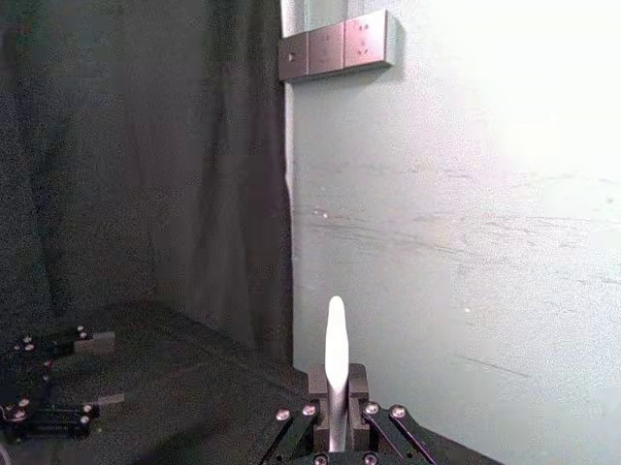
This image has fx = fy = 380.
> Range to the spoon handle at 335,340? (Unit: millimetres) Leave out the unit.
152
> How much farther into the scene does the spot at pixel 336,124 lie than the spot at pixel 530,370? (Unit: millimetres) Leave out the unit.
182
> Which has the larger distance to the camera, the spot at pixel 535,99 or the spot at pixel 455,355?
spot at pixel 455,355
> Quick sanity check: the spot at pixel 286,137 more than 600 mm out from the camera? (yes/no)
Yes.
> Check which of the spot at pixel 221,101 and the spot at pixel 477,268 is farther from the camera.
spot at pixel 221,101
> Determine the distance from the spot at pixel 455,355 to the spoon handle at 335,340. (Unit: millimetres) Leave out the unit.
639
